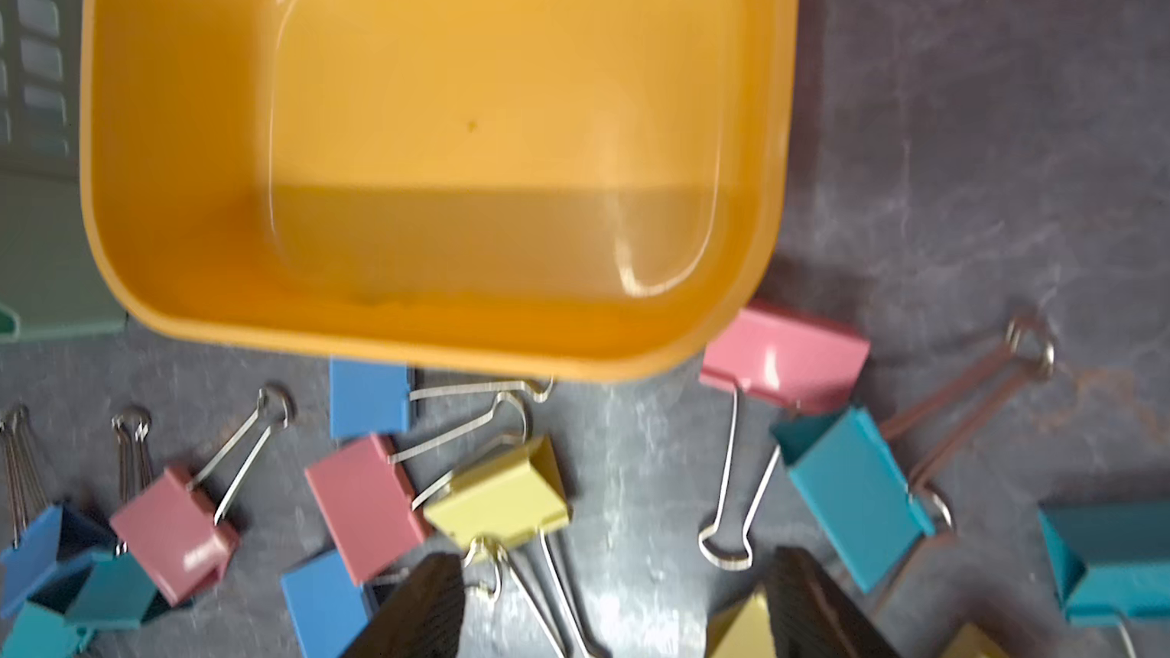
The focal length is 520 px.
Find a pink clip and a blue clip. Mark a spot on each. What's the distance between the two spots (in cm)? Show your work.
Pink clip: at (361, 484), depth ≈ 23.0 cm
Blue clip: at (330, 608), depth ≈ 22.9 cm
Offset in the image plane ≈ 5.3 cm
Depth offset = 23.0 - 22.9 = 0.1 cm
Distance = √(offset in the image plane² + depth offset²) = √(5.3² + 0.1²) = 5.3 cm
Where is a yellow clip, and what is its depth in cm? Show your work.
Position in the image: (504, 500)
Edge pixels: (439, 529), (560, 478)
Span in pixels = √((560 - 439)² + (529 - 478)²) = 131 px
True span ≈ 5.5 cm
Distance from the camera = focal length × true span / span in pixels = 520 × 5.5 / 131 = 21.8 cm
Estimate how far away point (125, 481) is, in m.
0.275
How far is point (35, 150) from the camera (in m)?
0.254
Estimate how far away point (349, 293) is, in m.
0.238
